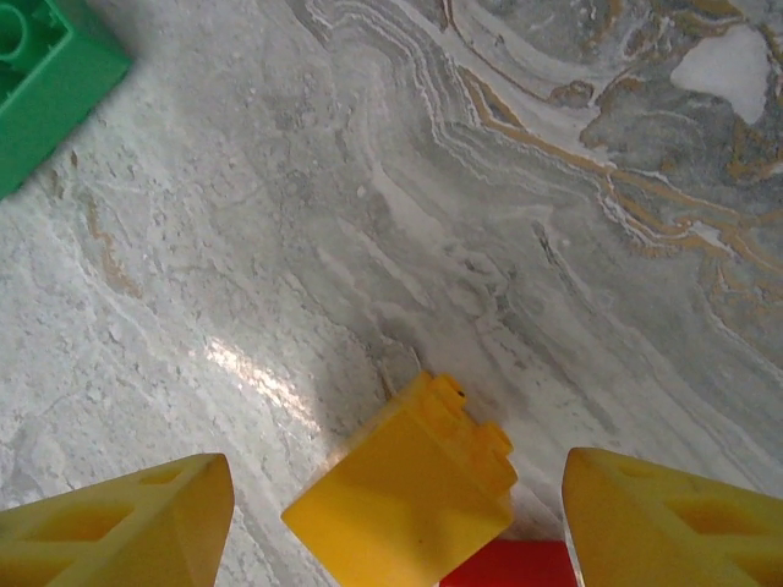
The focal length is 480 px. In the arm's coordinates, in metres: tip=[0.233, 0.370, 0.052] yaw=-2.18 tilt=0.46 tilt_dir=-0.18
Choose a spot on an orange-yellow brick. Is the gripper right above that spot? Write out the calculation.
Orange-yellow brick: pixel (411, 500)
Where the gripper would land: (401, 469)
Error right in the image ≈ 0.002 m
Error up in the image ≈ -0.006 m
Image right, in the arm's axes = (cos(yaw), sin(yaw)) = (cos(-2.18), sin(-2.18)) = (-0.572, -0.820)
Image up, in the arm's axes = (-sin(yaw), cos(yaw)) = (0.820, -0.572)
Move = error right × image right + error up × image up = 0.002 × (-0.572, -0.820) + (-0.006) × (0.820, -0.572) = (-0.006, 0.002) m
Target = tip + move = (0.233, 0.370) + (-0.006, 0.002) = (0.227, 0.372) m
Distance to move = √((-0.006)² + 0.002²) = 0.006 m
Lined up (within 0.02 m)? 0.006 < 0.02, so yes
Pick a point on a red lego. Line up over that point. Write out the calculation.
Red lego: pixel (507, 563)
Where the gripper would land: (401, 469)
Error right in the image ≈ 0.021 m
Error up in the image ≈ -0.033 m
Image right, in the arm's axes = (cos(yaw), sin(yaw)) = (cos(-2.18), sin(-2.18)) = (-0.572, -0.820)
Image up, in the arm's axes = (-sin(yaw), cos(yaw)) = (0.820, -0.572)
Move = error right × image right + error up × image up = 0.021 × (-0.572, -0.820) + (-0.033) × (0.820, -0.572) = (-0.039, 0.002) m
Target = tip + move = (0.233, 0.370) + (-0.039, 0.002) = (0.194, 0.372) m
Distance to move = √((-0.039)² + 0.002²) = 0.039 m
Already lined up (within 0.02 m)? 0.039 ≥ 0.02, so no
